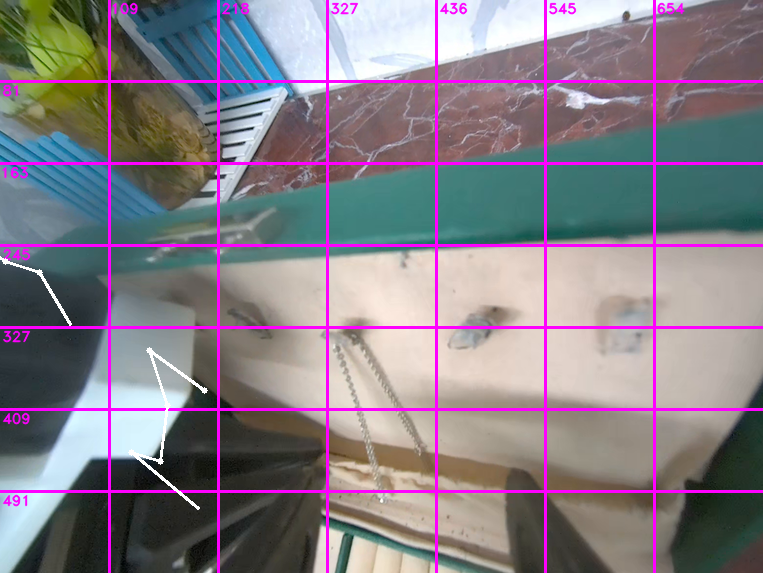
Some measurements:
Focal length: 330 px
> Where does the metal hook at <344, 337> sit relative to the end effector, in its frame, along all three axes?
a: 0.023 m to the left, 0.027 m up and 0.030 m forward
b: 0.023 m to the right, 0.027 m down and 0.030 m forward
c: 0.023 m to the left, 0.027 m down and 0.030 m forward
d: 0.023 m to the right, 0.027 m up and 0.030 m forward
a
